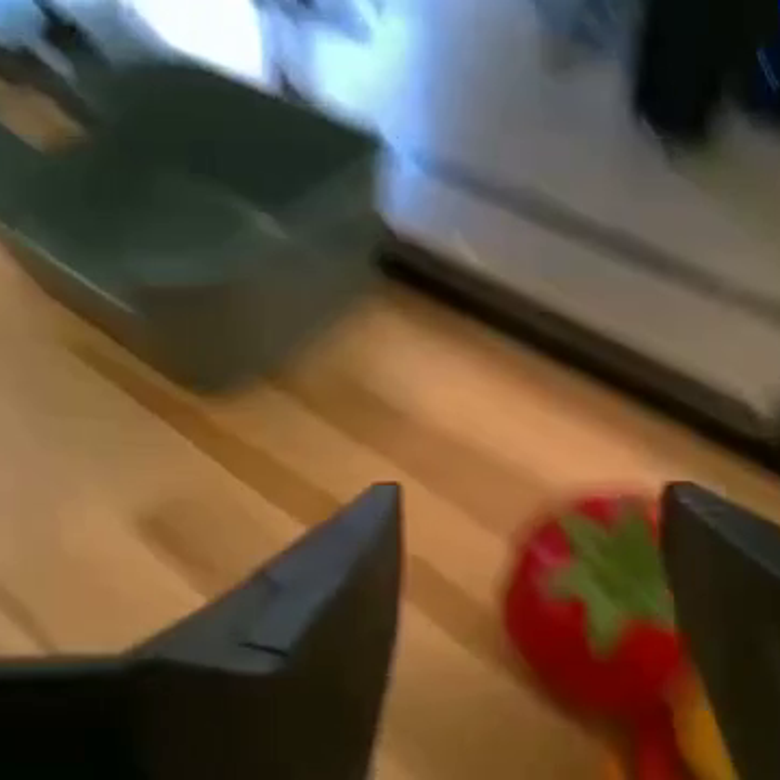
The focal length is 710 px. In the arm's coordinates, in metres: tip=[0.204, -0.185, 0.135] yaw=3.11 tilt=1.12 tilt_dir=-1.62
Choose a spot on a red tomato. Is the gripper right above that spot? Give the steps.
Red tomato: pixel (592, 607)
Where the gripper would land: below the picture
Error right in the picture ≈ 0.028 m
Error up in the picture ≈ 0.033 m
Picture right, in the arm's axes = (cos(yaw), sin(yaw)) = (cos(3.11), sin(3.11)) = (-1.000, 0.032)
Picture up, in the arm's axes = (-sin(yaw), cos(yaw)) = (-0.032, -1.000)
Move = error right * picture right + error up * picture up = 0.028 * (-1.000, 0.032) + 0.033 * (-0.032, -1.000) = (-0.029, -0.032) m
New position = tip + move = (0.204, -0.185) + (-0.029, -0.032) = (0.175, -0.217) m
Length of the move = sqrt((-0.029)^2 + (-0.032)^2) = 0.043 m
Lined up (within 0.02 m)? 0.043 >= 0.02, so no
